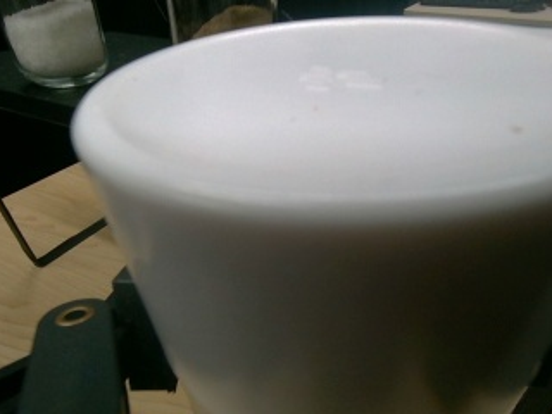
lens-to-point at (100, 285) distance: 0.360 m.
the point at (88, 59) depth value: 0.240 m.
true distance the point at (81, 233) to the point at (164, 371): 0.394 m.
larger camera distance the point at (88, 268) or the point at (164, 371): The point at (88, 268).
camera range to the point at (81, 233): 0.424 m.
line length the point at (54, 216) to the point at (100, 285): 0.148 m.
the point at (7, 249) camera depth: 0.402 m.
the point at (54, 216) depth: 0.452 m.
